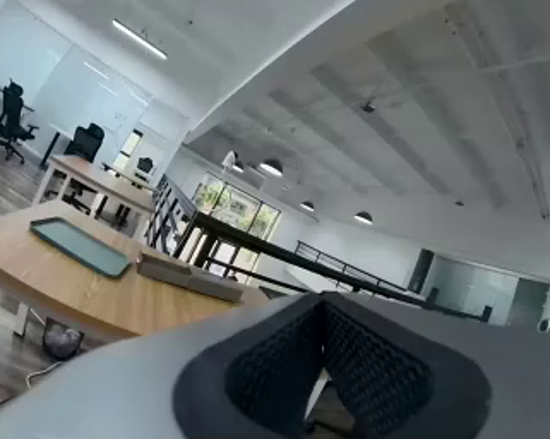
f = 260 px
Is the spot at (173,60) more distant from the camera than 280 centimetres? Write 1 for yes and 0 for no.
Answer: 1
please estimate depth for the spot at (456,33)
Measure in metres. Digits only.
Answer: 1.538
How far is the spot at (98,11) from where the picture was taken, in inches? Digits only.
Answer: 155.8
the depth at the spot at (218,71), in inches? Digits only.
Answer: 203.1
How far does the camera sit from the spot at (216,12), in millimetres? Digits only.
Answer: 3367
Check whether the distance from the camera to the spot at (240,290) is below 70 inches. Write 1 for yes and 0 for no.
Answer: 1
